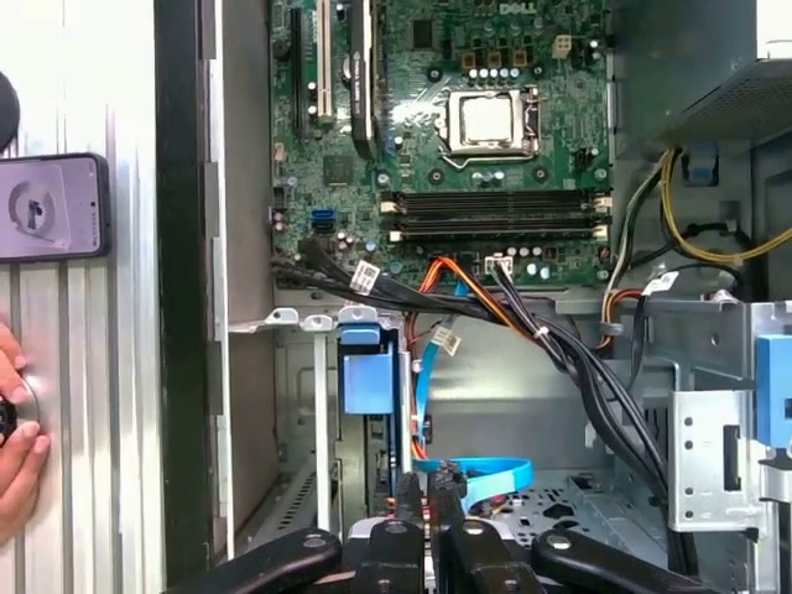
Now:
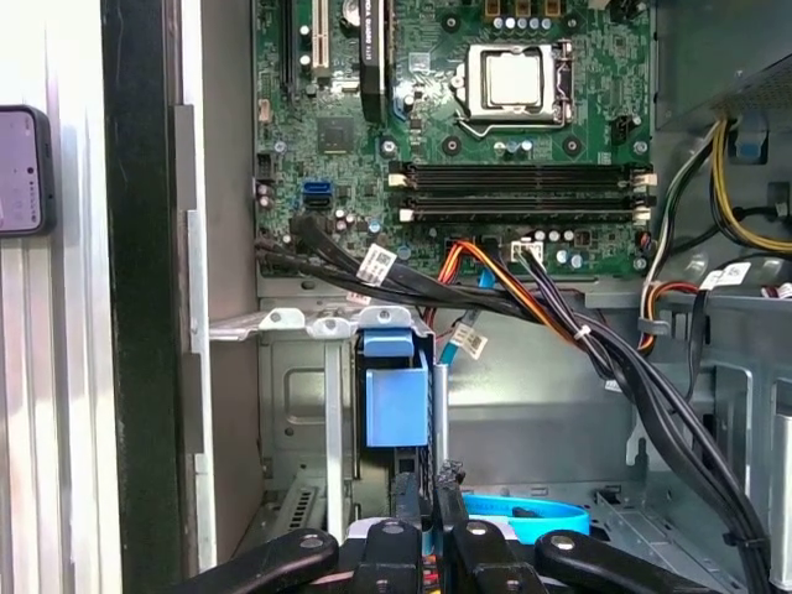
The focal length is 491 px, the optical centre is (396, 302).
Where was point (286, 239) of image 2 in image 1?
[297, 257]
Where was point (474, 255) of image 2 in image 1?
[451, 269]
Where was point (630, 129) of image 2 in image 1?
[590, 158]
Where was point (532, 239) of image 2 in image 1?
[504, 254]
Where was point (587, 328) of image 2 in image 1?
[545, 329]
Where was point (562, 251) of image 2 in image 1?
[532, 265]
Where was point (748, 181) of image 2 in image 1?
[702, 200]
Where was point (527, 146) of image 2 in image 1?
[500, 175]
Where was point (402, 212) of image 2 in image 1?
[392, 233]
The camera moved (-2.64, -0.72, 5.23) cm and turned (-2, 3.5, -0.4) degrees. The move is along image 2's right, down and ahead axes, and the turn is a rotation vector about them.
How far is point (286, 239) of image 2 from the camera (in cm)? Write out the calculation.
Match in image 1: (297, 257)
Lens distortion: small
Without the rotation = (297, 257) rotated by (2, -3.5, 0.4) degrees = (265, 238)
Parallax in x = 265 - 286 = -21 px
Pixels from centre = 265 - 396 = -131 px
Depth = (focal length * move right - pixels from centre * move ahead) / parallax = (491 * (-2.64) - (-131) * 5.23) / (-21) = (-1296.24 - (-685.13)) / (-21) = -611.11 / (-21) = 29.1 cm
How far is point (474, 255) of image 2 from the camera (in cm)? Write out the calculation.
Match in image 1: (451, 269)
Lens distortion: small
Without the rotation = (451, 269) rotated by (2, -3.5, 0.4) degrees = (421, 252)
Parallax in x = 421 - 474 = -53 px
Pixels from centre = 421 - 396 = 25 px
Depth = (focal length * move right - pixels from centre * move ahead) / parallax = (491 * (-2.64) - 25 * 5.23) / (-53) = (-1296.24 - 130.75) / (-53) = -1426.99 / (-53) = 26.9 cm
